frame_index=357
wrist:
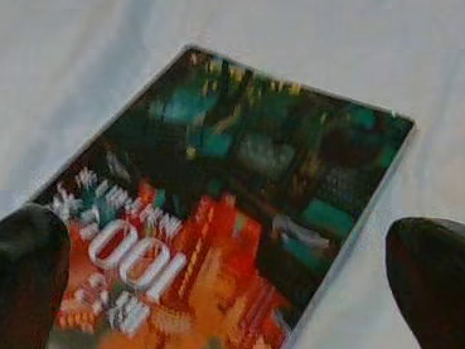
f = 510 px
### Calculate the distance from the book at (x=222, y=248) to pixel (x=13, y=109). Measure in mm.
213 millimetres.

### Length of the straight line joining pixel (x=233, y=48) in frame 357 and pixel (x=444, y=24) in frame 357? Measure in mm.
138 millimetres.

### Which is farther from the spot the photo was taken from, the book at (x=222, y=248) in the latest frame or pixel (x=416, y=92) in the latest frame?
Pixel (x=416, y=92) in the latest frame.

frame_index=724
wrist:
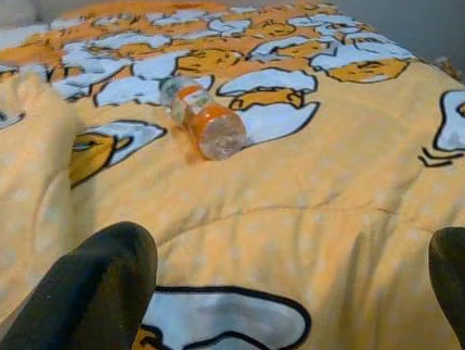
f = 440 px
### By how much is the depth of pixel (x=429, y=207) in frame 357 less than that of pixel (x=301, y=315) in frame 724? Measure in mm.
87 millimetres.

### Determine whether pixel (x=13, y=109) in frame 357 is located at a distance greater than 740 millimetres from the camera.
No.

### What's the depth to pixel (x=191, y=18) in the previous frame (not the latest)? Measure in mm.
412 millimetres.

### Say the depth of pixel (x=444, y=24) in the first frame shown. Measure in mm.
347 millimetres.

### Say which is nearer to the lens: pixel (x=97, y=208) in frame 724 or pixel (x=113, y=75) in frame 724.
Pixel (x=97, y=208) in frame 724.

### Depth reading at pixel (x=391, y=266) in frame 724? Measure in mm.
352 millimetres.

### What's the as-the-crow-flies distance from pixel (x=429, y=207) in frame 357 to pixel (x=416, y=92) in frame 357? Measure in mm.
85 millimetres.

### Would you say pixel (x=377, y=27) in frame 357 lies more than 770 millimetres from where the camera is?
No.

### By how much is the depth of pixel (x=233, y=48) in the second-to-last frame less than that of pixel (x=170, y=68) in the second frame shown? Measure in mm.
409 millimetres.

